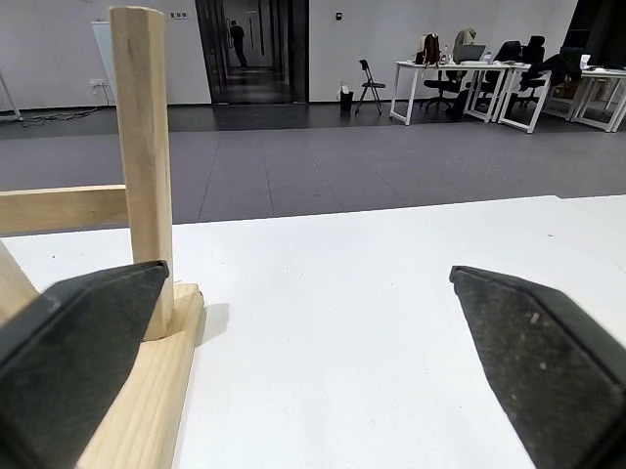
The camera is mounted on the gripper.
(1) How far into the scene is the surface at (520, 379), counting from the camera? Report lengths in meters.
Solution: Roughly 0.070 meters from the viewpoint.
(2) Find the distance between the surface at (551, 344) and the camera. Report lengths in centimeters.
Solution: Approximately 6.3 centimeters.
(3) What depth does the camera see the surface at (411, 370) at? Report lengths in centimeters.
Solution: Roughly 24.2 centimeters.
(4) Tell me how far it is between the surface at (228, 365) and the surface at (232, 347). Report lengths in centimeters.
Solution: It comes to 1.9 centimeters.
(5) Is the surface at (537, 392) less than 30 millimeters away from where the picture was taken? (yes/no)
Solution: No
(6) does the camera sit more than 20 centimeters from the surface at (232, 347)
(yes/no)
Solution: Yes
